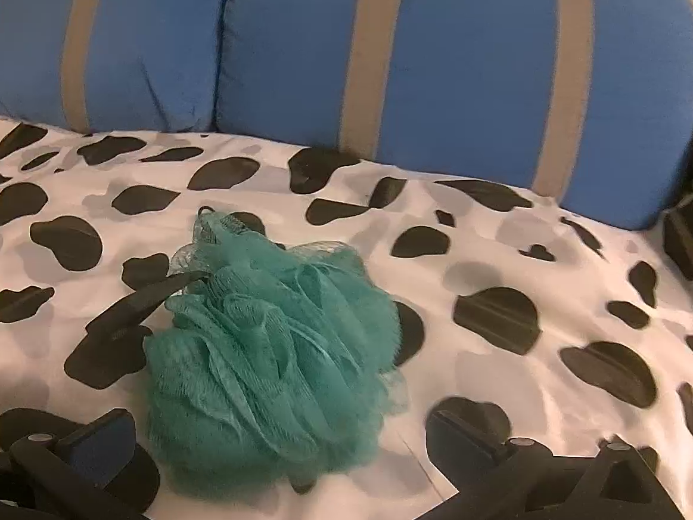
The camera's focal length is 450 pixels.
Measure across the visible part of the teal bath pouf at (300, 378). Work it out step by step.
Actual size ~ 11.0 cm
Edges: (148, 336), (392, 404)
Apparent size = sqrt((392 - 148)**2 + (404 - 336)**2) = 253 px
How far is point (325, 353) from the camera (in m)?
0.166
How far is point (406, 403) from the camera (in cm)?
24.7
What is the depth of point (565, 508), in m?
0.057
